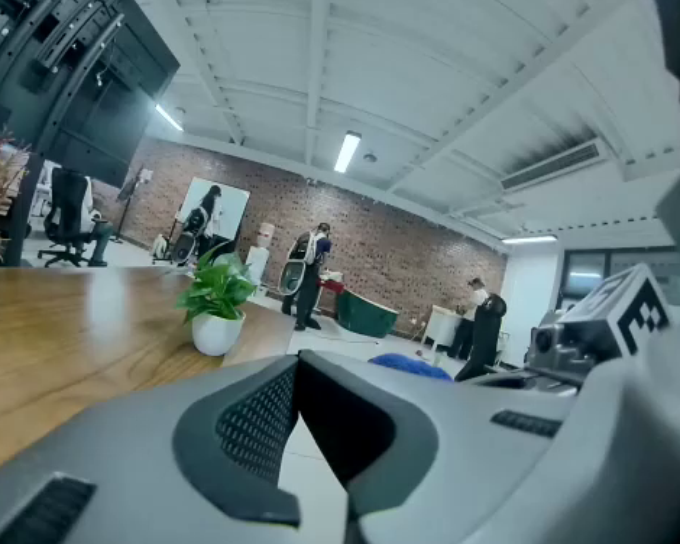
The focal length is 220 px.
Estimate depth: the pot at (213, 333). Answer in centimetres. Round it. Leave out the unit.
34
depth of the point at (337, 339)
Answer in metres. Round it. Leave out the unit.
3.05
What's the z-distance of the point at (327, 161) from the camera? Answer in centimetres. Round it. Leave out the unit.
391
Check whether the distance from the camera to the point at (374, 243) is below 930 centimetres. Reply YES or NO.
YES.
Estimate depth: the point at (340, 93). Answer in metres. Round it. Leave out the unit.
2.17
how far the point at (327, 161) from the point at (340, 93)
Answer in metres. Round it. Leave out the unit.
1.76
